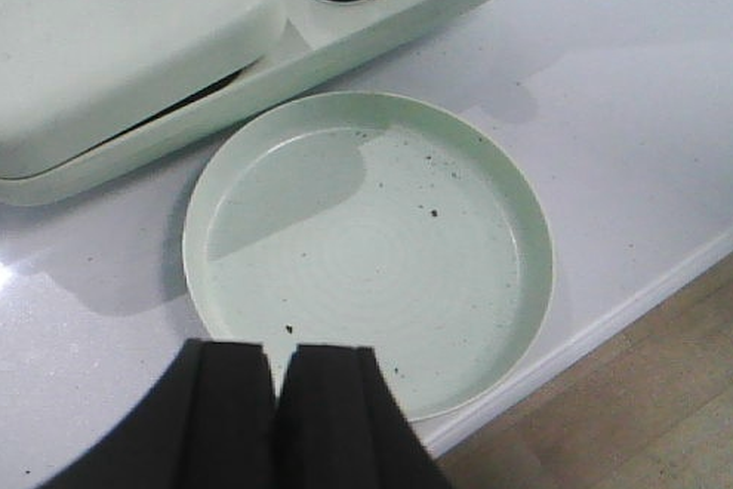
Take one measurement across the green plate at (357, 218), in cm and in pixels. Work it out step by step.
Physical size ≈ 18.4 cm
Opposite edges: (192, 194), (549, 299)
Apparent size = √((549 - 192)² + (299 - 194)²) = 372 px
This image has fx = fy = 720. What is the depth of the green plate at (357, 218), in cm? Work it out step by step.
Distance = focal length · physical size / apparent size = 720 · 18.4 / 372 = 35.6 cm
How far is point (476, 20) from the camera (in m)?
0.461
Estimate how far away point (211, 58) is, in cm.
33.2
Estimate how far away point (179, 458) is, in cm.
8.3
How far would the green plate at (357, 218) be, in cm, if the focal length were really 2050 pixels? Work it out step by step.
Distance = focal length · physical size / apparent size = 2050 · 18.4 / 372 = 101.4 cm
